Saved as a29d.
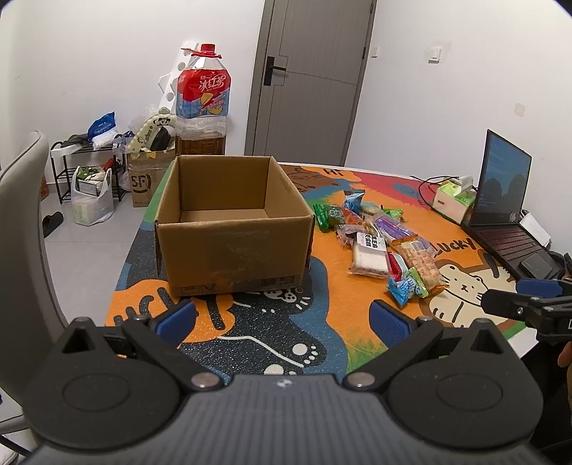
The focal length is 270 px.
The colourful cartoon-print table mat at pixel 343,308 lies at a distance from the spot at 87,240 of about 66.2 in.
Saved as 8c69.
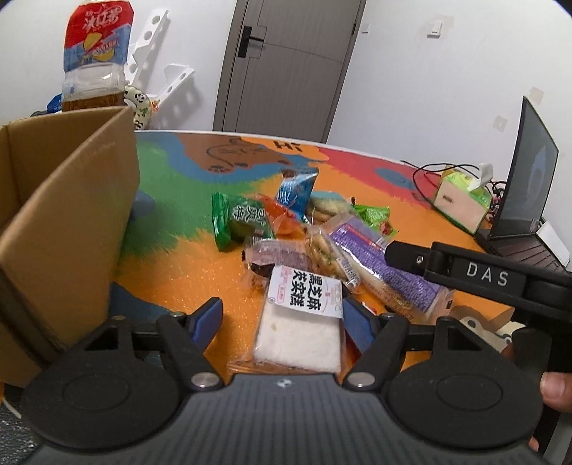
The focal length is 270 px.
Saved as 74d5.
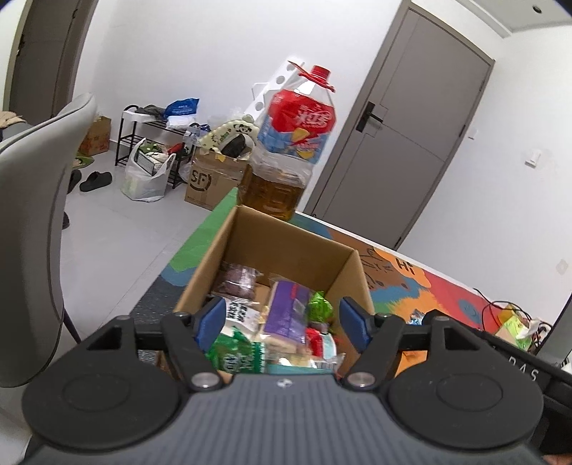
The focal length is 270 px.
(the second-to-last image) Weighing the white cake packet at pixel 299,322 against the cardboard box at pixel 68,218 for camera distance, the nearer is the cardboard box.
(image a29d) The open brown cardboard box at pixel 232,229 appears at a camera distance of 9.4 in.
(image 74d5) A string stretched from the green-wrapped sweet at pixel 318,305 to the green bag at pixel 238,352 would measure 4.6 in.
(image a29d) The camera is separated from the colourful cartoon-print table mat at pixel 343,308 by 11.9 in.
